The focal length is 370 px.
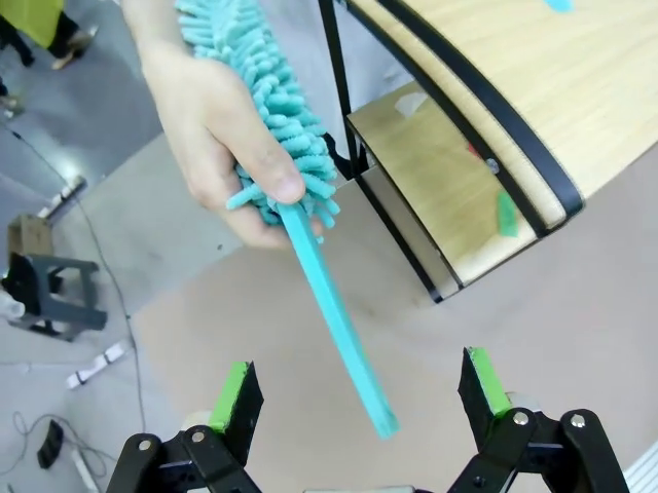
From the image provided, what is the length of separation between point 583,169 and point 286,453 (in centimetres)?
46.4

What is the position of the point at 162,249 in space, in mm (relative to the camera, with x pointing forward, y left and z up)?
(1541, 753, 19)

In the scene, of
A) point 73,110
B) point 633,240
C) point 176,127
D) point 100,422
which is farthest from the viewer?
point 73,110

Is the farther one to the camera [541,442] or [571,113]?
[571,113]

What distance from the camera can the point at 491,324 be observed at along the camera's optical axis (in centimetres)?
44.8

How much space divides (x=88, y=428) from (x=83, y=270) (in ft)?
2.525

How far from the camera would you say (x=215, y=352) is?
48.8cm

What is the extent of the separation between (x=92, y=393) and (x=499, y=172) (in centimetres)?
188.6

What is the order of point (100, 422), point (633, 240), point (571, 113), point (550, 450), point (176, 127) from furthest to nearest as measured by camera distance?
1. point (100, 422)
2. point (633, 240)
3. point (176, 127)
4. point (571, 113)
5. point (550, 450)

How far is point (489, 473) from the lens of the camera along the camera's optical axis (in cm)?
7.4

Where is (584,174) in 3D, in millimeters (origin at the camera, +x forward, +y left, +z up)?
(136, -110, 35)

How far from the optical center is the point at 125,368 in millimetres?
1425

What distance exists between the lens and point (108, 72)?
1.882 meters

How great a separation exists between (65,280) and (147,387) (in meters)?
0.743

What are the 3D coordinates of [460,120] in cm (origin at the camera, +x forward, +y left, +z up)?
(15.8, -5.8, 6.1)

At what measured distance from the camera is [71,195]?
1716mm

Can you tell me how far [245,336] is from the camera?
488 millimetres

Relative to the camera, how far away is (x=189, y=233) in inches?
60.57

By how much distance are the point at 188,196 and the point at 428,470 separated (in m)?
1.493

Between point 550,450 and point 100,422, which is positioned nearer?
point 550,450

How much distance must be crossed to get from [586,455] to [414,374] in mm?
391

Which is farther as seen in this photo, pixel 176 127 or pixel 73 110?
pixel 73 110

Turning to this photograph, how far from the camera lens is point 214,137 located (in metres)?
0.184
